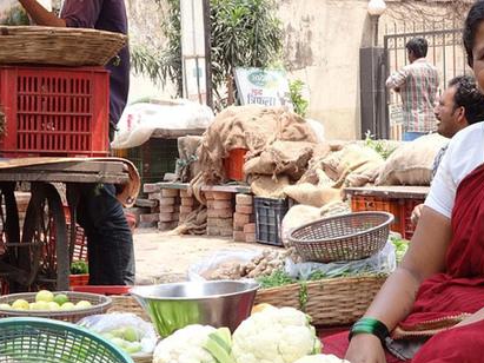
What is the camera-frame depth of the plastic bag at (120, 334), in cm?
353.1
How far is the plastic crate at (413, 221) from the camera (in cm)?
716.8
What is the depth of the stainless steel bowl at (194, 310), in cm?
302.0
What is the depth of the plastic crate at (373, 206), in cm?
745.3
